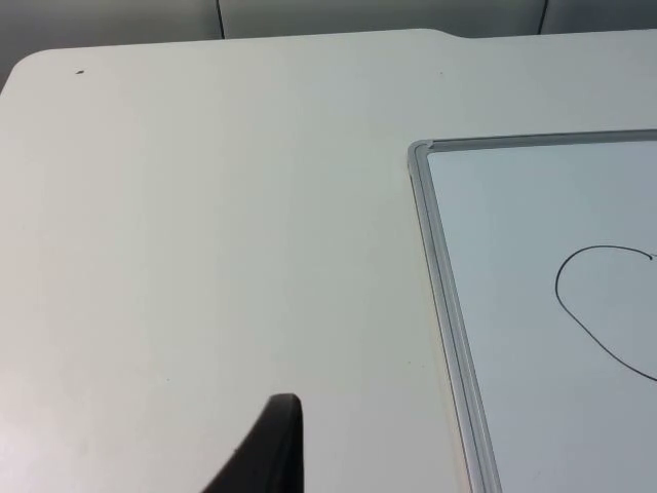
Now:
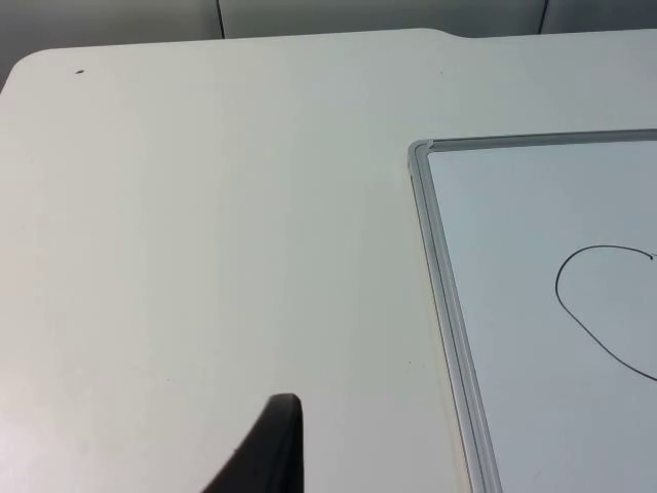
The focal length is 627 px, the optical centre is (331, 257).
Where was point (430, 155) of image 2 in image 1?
[430, 155]
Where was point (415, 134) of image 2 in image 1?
[415, 135]
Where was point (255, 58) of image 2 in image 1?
[255, 58]
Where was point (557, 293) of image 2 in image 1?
[557, 293]
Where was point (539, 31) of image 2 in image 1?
[539, 31]
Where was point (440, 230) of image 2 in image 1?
[440, 231]
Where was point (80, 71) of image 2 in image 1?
[80, 71]
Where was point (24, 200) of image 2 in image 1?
[24, 201]
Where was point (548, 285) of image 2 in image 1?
[548, 285]
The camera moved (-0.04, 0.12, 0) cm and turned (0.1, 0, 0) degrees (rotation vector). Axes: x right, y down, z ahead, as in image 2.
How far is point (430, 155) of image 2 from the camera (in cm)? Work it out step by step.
In image 1: (430, 155)
Lens distortion: small
Without the rotation = (430, 155) rotated by (-0.1, 0, 0) degrees = (430, 156)
Parallax in y = 156 − 155 = 1 px, too small to triangulate
Estimated depth ≈ 58.6 cm
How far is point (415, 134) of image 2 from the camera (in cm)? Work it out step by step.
In image 1: (415, 135)
Lens distortion: small
Without the rotation = (415, 135) rotated by (-0.1, 0, 0) degrees = (415, 136)
Parallax in y = 136 − 134 = 2 px, too small to triangulate
Estimated depth ≈ 61.6 cm
